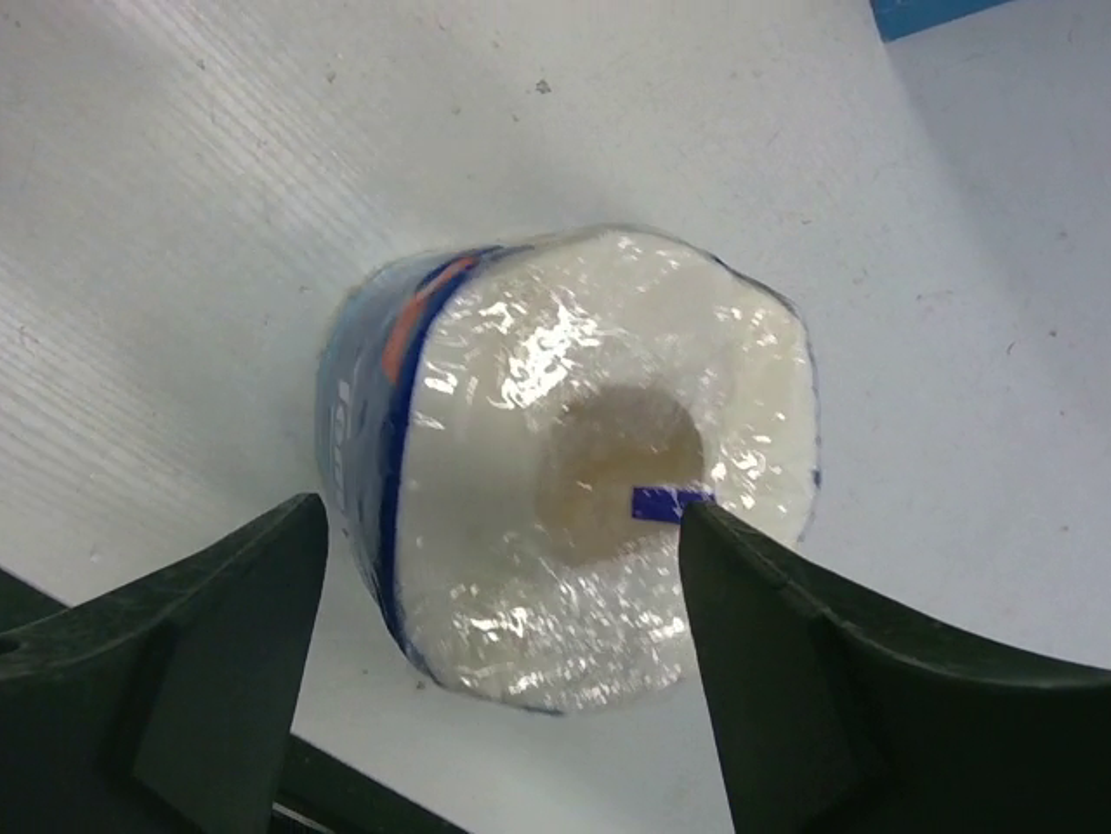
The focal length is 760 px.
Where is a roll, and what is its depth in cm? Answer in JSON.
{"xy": [565, 381], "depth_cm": 14.7}
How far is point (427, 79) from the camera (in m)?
0.236
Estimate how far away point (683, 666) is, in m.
0.170
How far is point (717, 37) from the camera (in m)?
0.268
